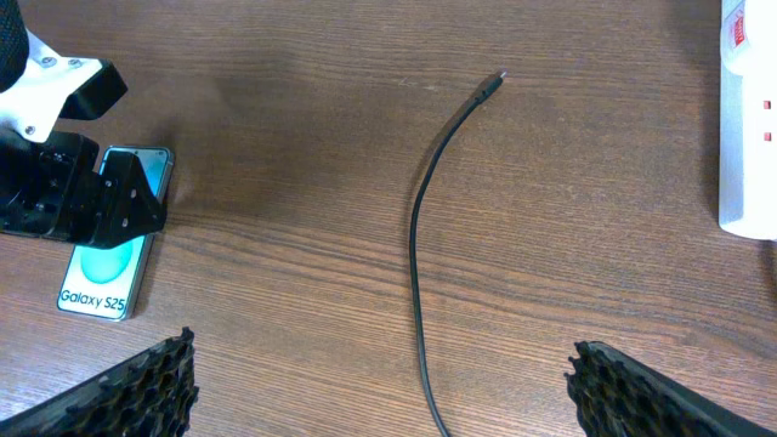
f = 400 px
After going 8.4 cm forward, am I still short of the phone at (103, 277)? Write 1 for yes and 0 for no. 1
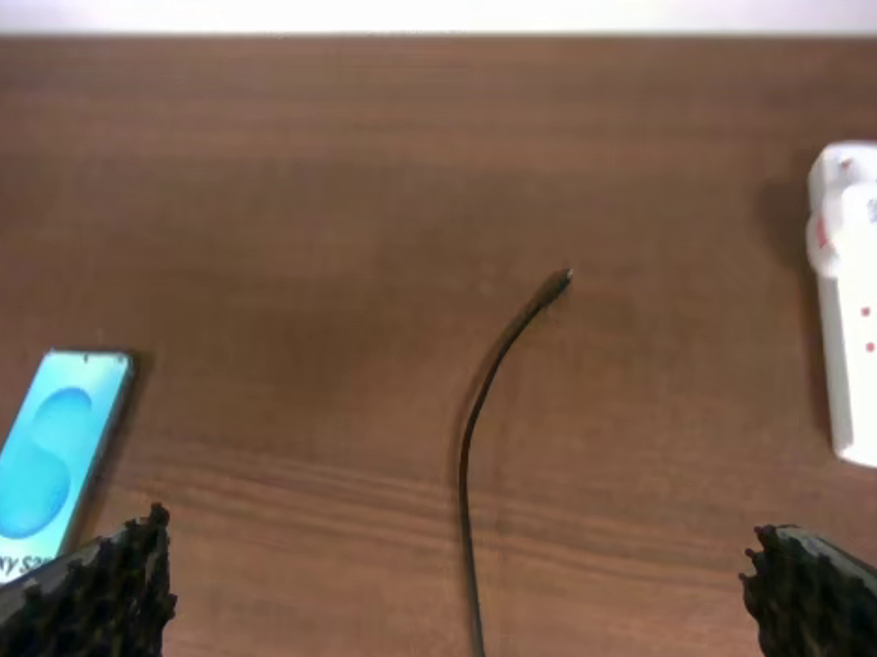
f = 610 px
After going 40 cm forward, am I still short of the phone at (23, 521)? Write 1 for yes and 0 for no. 0
